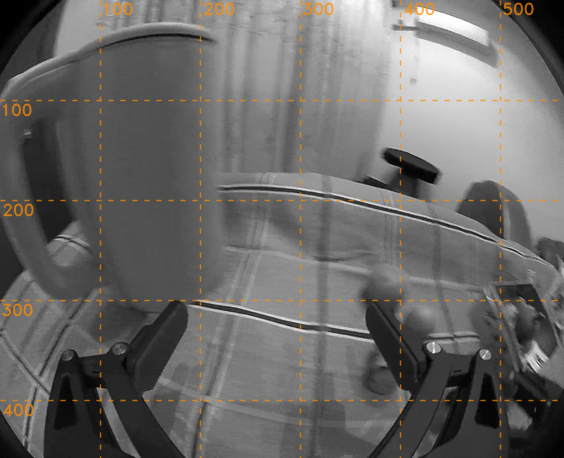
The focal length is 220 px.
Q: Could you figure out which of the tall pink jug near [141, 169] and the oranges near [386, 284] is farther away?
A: oranges
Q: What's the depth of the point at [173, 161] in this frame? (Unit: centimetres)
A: 11.3
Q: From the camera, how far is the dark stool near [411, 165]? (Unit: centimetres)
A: 150.9
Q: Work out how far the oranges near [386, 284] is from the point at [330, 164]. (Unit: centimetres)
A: 159.5
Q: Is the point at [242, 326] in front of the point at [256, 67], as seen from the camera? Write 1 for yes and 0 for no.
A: 1
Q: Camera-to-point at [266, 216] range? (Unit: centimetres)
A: 25.1
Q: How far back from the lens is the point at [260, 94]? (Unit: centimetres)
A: 84.3
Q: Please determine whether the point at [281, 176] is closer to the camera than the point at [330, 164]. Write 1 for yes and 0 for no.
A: 1
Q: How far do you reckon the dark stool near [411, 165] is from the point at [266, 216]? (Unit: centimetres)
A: 182.7
